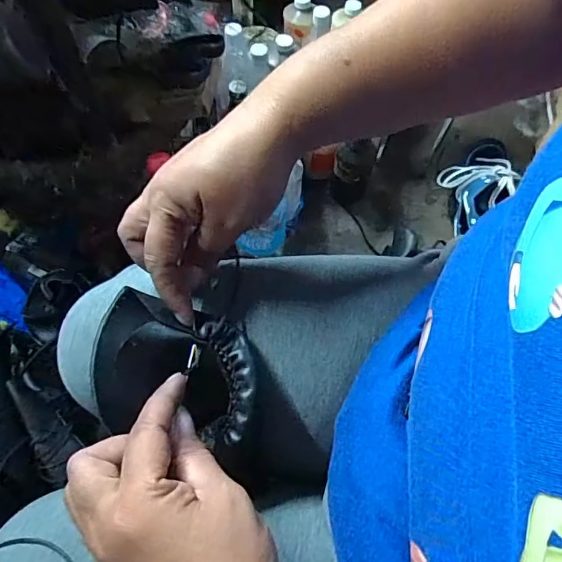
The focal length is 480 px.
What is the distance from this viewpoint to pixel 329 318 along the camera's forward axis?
1.042 feet

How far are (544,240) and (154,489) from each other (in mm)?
187

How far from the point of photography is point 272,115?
0.257m

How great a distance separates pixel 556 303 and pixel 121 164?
539 mm

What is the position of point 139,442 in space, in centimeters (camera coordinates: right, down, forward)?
(-6.8, 7.8, 23.2)

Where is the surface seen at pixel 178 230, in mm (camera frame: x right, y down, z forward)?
(-58, -29, 273)

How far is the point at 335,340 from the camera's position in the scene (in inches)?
12.31

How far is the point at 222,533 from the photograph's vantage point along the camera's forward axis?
8.43 inches

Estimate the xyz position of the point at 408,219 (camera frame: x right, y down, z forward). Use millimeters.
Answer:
(236, -115, 892)

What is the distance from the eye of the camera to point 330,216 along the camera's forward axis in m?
0.886

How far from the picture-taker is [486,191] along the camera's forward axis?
0.793 m

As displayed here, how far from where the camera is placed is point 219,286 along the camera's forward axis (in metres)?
0.329

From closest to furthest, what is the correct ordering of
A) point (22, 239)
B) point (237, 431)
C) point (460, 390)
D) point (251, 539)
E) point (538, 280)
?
1. point (538, 280)
2. point (460, 390)
3. point (251, 539)
4. point (237, 431)
5. point (22, 239)

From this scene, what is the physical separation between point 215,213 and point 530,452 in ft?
0.613

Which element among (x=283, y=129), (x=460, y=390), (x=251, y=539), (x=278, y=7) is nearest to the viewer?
(x=460, y=390)

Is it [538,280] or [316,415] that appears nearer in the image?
[538,280]

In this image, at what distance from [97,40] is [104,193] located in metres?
0.190

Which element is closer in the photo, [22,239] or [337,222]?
[22,239]

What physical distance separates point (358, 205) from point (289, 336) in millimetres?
622

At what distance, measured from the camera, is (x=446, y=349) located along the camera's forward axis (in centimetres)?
20.6

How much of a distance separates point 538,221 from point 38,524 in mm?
307

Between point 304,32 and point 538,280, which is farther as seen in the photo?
point 304,32

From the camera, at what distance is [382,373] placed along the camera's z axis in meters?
0.270
